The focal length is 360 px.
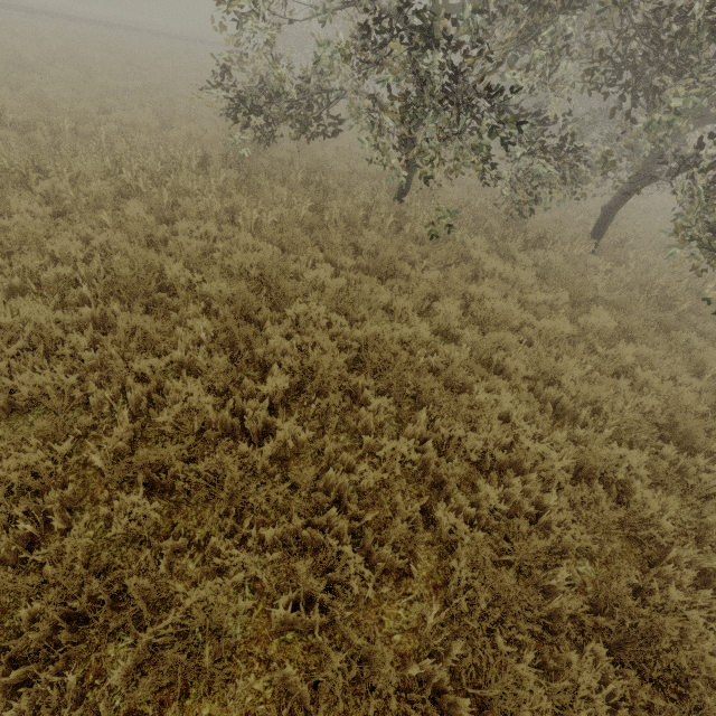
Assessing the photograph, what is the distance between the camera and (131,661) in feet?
8.14

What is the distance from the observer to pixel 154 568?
9.65 ft

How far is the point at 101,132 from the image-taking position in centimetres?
936

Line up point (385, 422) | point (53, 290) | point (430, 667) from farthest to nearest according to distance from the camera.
1. point (53, 290)
2. point (385, 422)
3. point (430, 667)

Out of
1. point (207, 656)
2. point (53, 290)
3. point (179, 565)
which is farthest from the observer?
point (53, 290)

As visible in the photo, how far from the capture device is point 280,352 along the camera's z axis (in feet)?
16.2

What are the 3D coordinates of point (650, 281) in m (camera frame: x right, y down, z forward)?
(7.89, -2.07, 9.66)

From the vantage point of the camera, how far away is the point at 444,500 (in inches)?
156

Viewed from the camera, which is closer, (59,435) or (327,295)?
(59,435)

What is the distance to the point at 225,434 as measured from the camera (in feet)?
13.5

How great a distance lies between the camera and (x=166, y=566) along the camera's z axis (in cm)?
298

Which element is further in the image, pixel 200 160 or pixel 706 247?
pixel 200 160

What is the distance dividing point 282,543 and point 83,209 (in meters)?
6.86

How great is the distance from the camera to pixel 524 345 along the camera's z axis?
6.76 meters

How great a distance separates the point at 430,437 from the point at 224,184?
775 cm

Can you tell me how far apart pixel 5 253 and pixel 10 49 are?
58.9ft

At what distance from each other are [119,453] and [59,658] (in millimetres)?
1719

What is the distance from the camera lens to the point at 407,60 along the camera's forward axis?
566cm

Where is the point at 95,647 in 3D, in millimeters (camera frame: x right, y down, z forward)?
(-1905, 2100, 2600)

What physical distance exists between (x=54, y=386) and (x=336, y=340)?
3.34 metres

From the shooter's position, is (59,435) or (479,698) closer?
(479,698)

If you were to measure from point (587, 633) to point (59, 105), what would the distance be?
17.0 meters

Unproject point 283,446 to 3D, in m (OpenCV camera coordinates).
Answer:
(-0.83, 0.99, 3.97)
